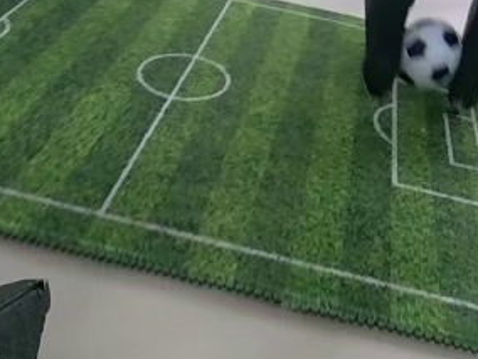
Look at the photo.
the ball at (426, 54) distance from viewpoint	0.226m
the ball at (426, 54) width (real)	0.019m
